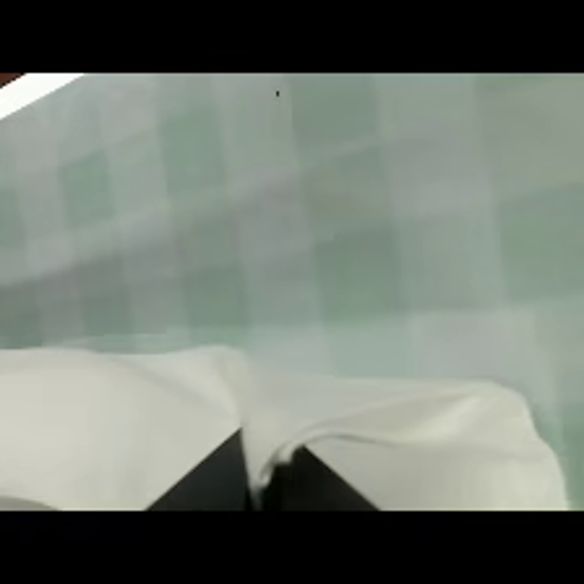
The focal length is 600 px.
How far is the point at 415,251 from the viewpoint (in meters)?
0.252

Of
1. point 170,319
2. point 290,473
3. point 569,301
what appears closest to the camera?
point 290,473

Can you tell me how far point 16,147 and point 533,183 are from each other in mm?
306

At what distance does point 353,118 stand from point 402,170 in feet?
0.106

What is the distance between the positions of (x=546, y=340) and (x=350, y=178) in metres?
0.105

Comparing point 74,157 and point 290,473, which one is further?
point 74,157

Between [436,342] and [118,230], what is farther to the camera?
[118,230]

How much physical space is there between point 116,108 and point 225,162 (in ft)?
0.269

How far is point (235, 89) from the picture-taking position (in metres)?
0.289

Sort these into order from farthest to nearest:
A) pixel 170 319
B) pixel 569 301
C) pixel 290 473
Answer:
pixel 170 319 → pixel 569 301 → pixel 290 473

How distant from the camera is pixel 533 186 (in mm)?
226

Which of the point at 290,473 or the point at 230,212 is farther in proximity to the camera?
the point at 230,212

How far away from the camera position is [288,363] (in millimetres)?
291

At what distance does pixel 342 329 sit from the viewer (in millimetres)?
275

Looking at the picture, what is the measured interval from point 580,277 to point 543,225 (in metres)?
0.023

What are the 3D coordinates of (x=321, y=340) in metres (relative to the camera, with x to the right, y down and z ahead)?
(0.032, 0.007, 0.281)

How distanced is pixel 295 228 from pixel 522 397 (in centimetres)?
12.3

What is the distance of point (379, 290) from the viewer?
263mm

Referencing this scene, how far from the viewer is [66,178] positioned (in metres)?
0.366

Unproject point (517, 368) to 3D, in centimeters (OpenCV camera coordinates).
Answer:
(10.4, 1.8, 23.6)

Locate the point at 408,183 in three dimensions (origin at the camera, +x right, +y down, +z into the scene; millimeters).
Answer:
(65, -59, 251)

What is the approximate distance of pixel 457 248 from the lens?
0.243 meters

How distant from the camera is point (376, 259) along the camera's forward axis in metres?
0.262
